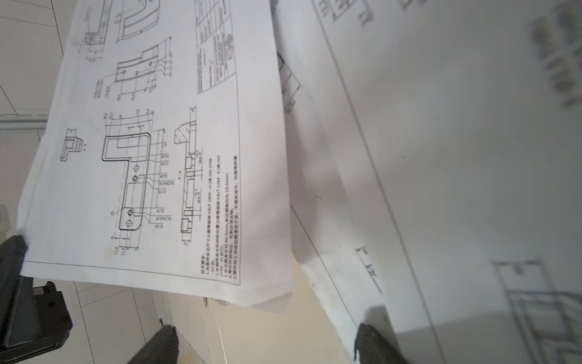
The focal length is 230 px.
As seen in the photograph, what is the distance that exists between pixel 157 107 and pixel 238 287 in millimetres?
121

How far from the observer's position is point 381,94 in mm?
77

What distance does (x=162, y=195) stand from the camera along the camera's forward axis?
134 millimetres

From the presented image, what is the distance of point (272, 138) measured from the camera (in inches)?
4.21

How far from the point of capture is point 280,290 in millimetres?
96

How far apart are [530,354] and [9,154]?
0.944m

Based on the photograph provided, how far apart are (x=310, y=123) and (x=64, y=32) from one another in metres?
0.610

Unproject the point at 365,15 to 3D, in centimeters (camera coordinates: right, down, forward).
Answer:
(2.2, -4.7, 7.7)

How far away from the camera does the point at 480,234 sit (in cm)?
6.6

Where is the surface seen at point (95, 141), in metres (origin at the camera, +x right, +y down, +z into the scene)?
(-0.147, -0.029, 0.162)

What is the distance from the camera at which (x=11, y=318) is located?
14.9 cm

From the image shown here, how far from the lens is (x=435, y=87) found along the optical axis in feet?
0.221

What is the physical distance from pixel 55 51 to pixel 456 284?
721mm

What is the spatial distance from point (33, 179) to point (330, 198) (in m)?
0.238

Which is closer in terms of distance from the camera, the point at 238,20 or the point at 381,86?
the point at 381,86

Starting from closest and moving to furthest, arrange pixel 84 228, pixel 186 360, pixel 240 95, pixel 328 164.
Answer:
pixel 328 164
pixel 240 95
pixel 84 228
pixel 186 360

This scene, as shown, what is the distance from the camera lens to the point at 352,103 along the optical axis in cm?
8.5

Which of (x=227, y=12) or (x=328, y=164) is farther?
(x=227, y=12)

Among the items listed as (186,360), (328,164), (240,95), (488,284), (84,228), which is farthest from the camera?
(186,360)

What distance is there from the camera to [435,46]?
6.6cm

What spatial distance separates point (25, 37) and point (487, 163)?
2.301 ft

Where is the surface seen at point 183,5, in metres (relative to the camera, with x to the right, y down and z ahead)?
(-0.072, -0.109, 0.156)

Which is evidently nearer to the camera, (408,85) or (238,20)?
(408,85)
